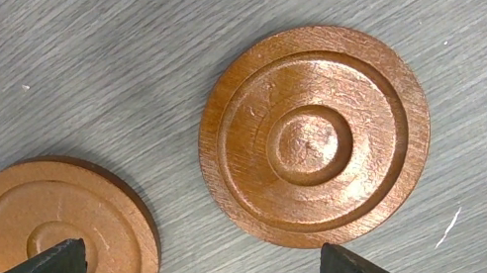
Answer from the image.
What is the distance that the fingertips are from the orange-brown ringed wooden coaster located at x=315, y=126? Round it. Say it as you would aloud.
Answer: nine centimetres
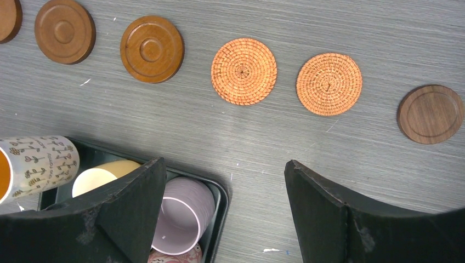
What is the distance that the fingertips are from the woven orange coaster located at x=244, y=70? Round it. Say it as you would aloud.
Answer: twenty-seven centimetres
